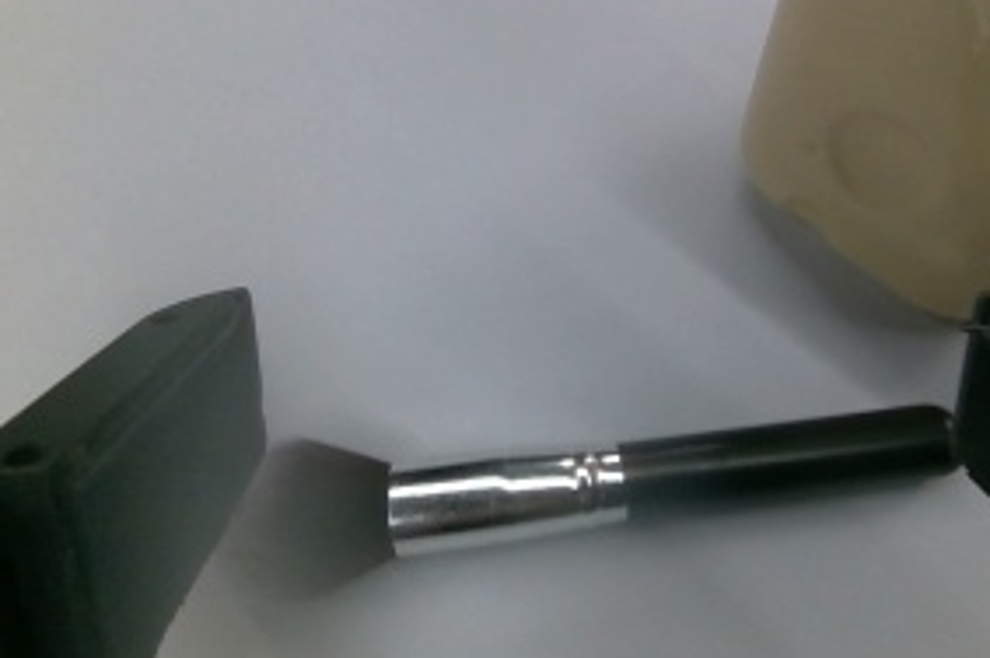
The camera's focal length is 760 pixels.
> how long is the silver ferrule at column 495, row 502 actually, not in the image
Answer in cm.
4.9 cm
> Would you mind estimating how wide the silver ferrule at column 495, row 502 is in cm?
1.8 cm
